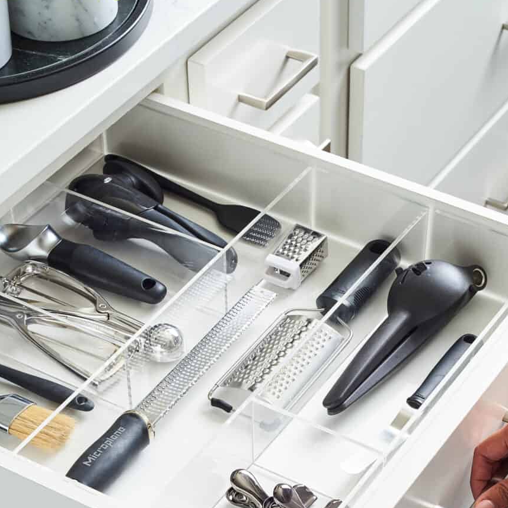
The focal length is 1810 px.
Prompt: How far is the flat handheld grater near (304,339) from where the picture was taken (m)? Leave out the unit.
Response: 1.67

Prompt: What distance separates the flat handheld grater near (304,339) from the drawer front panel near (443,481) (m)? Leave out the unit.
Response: 0.22

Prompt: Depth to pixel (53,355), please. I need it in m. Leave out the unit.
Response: 1.67

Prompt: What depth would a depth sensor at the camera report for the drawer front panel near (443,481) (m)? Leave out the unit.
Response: 1.53

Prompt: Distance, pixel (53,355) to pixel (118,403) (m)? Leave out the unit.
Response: 0.09

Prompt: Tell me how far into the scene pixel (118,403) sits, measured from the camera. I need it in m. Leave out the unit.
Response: 1.62

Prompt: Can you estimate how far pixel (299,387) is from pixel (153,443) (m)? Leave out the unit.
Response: 0.15

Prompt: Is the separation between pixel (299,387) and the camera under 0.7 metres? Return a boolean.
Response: False

